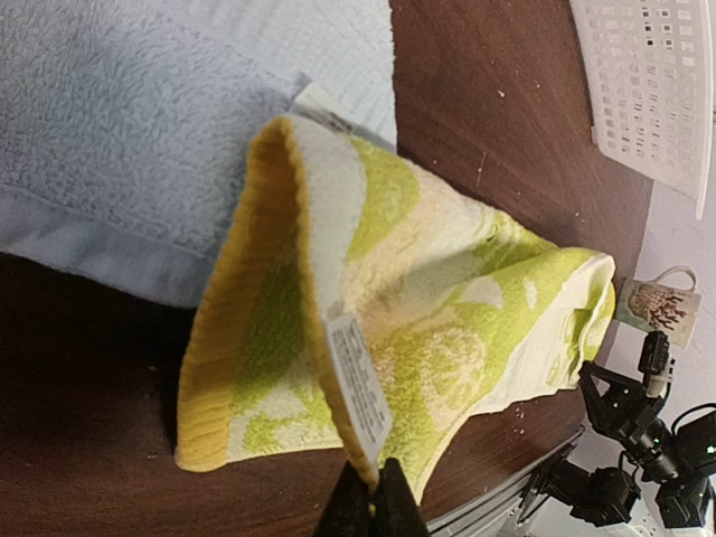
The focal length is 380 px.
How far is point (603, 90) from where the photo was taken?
0.227m

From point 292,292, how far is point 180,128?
5.5cm

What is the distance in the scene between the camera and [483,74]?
157 mm

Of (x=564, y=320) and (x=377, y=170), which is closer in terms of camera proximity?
(x=377, y=170)

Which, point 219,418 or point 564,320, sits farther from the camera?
point 564,320

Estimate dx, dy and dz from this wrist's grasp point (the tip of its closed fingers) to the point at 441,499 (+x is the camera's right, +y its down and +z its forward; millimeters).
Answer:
(56, 117, 161)

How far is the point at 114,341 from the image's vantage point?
0.086 meters

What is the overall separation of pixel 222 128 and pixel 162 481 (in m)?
0.113

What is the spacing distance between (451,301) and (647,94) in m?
0.222

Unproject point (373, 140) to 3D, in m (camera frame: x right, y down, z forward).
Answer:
(0.002, -0.044, 0.112)

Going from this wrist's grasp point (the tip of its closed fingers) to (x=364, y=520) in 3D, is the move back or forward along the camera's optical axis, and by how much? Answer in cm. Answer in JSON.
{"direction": "back", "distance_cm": 2.6}

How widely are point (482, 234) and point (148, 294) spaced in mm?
129

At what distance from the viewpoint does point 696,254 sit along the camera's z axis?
21.82 inches

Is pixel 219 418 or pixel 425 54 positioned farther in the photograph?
pixel 425 54

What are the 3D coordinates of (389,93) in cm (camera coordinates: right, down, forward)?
(0.7, -5.9, 11.0)

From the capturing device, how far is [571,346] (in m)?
0.348

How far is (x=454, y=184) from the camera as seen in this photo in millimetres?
162

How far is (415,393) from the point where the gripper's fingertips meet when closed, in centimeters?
2.8

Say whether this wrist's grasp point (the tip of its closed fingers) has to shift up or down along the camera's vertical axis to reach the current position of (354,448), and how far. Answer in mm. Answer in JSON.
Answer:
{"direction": "up", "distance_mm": 18}

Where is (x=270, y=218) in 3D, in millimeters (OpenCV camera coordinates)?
(-23, -14, 86)

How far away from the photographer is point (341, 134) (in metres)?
0.093

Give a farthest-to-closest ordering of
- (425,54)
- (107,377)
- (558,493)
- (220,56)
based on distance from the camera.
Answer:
(558,493) > (425,54) > (107,377) > (220,56)

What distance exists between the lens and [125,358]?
89 millimetres

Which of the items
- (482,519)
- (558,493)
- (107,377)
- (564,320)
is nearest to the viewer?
(107,377)

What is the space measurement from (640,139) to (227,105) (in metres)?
0.294

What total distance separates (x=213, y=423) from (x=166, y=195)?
0.072m

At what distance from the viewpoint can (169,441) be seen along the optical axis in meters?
0.102
